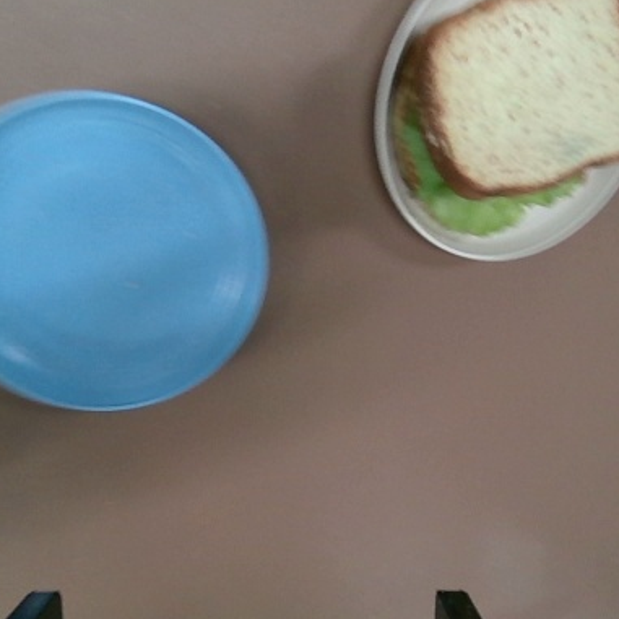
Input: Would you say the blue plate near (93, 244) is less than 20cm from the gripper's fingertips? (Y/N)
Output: N.
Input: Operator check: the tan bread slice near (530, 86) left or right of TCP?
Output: I'm going with right.
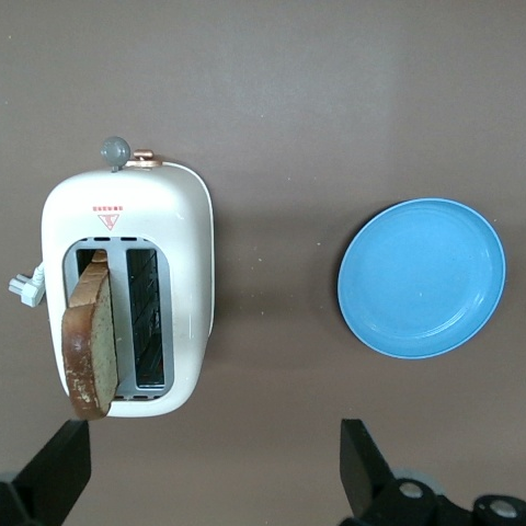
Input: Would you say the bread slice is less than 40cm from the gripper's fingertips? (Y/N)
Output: Y.
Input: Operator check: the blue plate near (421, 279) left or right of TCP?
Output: I'm going with right.
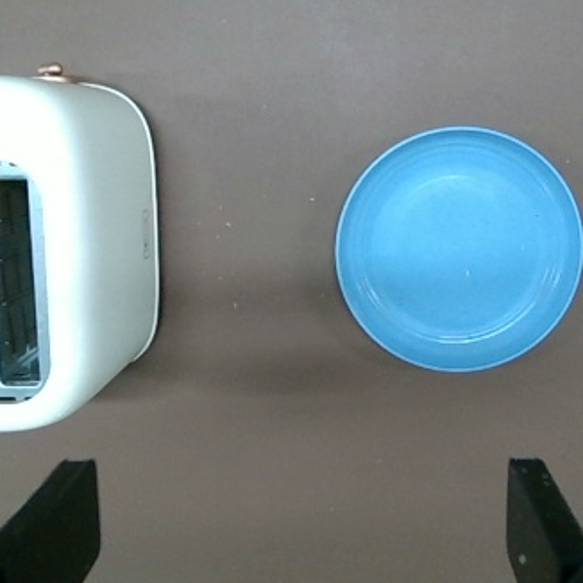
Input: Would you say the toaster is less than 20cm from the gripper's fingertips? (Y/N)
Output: N.
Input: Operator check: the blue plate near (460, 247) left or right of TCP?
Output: I'm going with right.
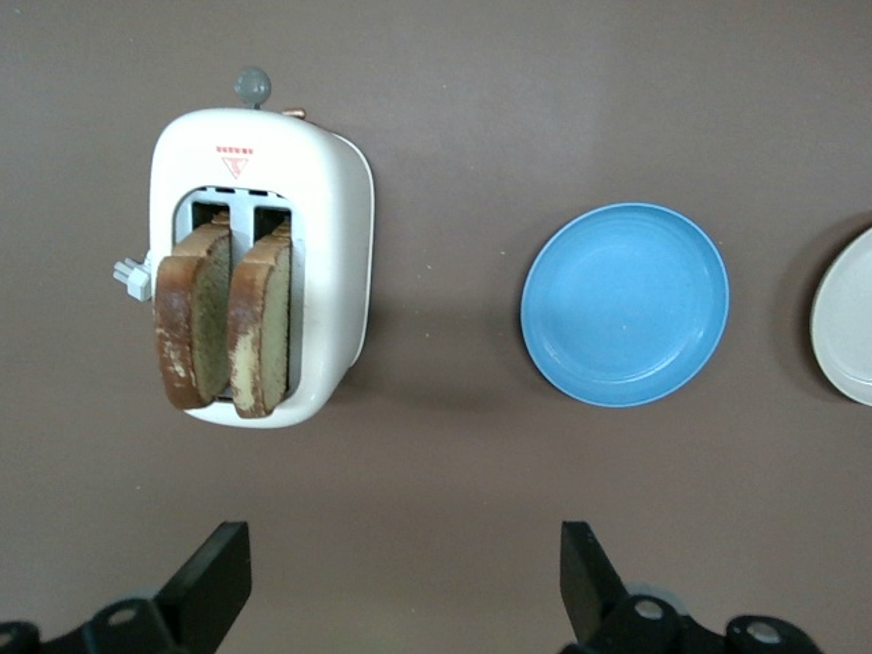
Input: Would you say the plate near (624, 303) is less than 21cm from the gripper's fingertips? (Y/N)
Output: N.
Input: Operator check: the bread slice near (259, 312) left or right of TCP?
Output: I'm going with left.
